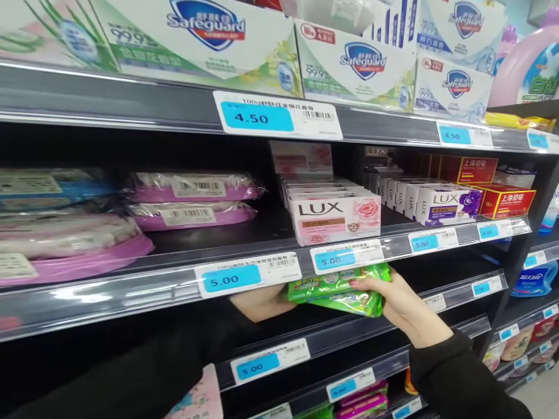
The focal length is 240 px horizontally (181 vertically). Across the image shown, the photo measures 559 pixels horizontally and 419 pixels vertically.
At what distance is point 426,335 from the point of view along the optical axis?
212 mm

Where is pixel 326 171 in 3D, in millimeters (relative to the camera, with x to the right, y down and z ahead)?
(73, -90, 462)

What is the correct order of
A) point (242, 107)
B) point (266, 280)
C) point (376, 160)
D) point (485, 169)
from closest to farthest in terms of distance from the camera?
1. point (242, 107)
2. point (266, 280)
3. point (485, 169)
4. point (376, 160)

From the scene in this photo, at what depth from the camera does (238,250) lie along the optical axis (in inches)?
11.08

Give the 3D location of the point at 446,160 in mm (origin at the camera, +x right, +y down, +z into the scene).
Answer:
(281, -132, 397)

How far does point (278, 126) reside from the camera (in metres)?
0.219

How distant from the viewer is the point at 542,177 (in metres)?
0.266

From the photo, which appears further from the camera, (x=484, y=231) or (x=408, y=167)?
(x=408, y=167)

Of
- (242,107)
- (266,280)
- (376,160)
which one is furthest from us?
(376,160)

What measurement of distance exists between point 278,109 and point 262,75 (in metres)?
0.027

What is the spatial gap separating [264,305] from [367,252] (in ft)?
0.484

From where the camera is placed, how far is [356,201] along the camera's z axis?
26.6cm

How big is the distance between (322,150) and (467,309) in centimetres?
62.8

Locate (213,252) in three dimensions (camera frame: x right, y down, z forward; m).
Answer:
(-0.054, 0.052, 0.281)

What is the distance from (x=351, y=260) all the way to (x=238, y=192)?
186 mm

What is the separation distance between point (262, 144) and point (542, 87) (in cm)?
52.4

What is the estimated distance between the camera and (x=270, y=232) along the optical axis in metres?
0.390

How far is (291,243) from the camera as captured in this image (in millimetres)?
288

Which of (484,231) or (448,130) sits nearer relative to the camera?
(448,130)

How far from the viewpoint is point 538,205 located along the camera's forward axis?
0.908 feet

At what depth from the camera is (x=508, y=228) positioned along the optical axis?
0.945ft

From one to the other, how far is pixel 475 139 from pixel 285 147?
0.289 metres
